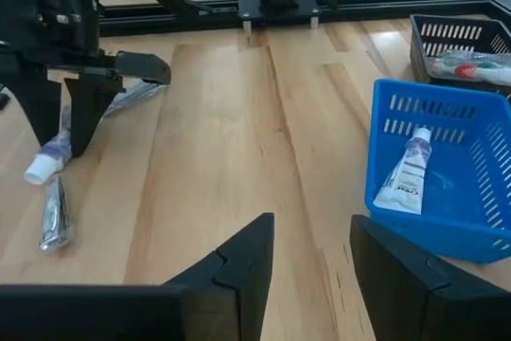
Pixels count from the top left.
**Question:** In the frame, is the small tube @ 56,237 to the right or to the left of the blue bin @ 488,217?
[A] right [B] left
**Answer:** B

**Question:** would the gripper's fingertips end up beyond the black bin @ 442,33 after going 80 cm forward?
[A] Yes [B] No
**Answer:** A

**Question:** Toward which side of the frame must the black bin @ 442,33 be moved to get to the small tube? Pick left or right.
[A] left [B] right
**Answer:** A

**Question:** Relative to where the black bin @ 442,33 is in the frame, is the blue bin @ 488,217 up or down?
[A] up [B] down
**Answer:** B

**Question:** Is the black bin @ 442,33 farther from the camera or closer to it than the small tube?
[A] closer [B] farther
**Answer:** B

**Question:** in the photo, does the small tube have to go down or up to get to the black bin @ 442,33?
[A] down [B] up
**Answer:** B

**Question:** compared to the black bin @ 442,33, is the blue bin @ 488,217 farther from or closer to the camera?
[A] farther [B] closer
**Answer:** B

